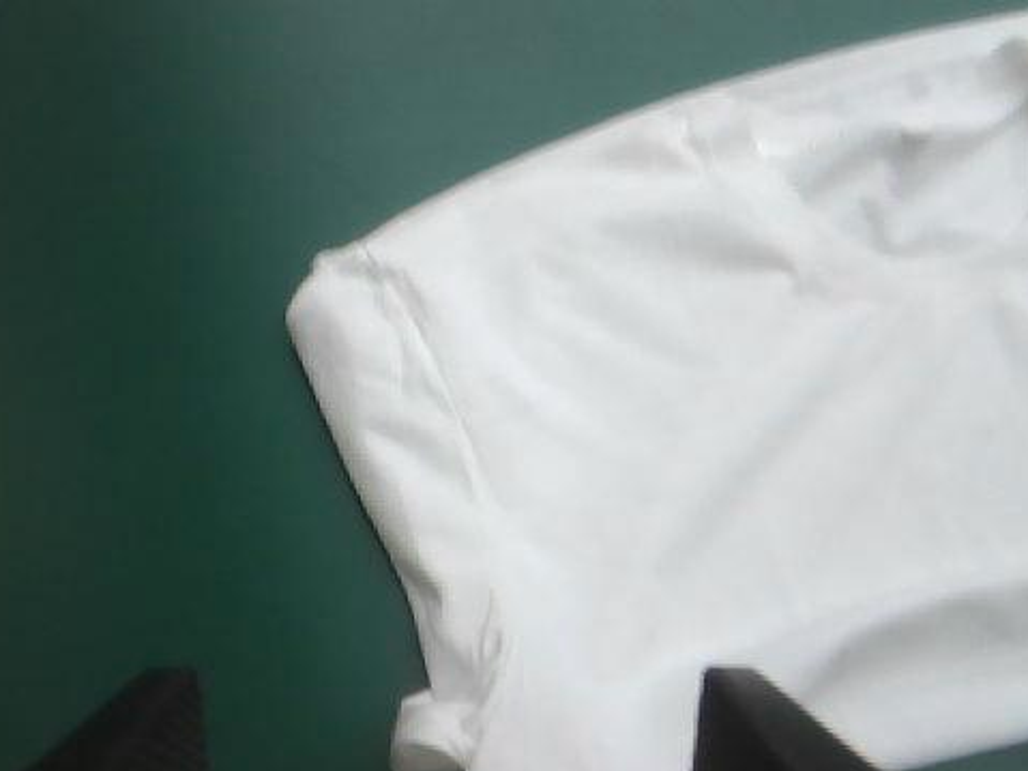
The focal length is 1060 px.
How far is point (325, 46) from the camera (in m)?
0.512
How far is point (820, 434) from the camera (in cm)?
41.6
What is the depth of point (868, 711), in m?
0.377
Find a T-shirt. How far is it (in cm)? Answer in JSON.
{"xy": [735, 430], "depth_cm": 41.7}
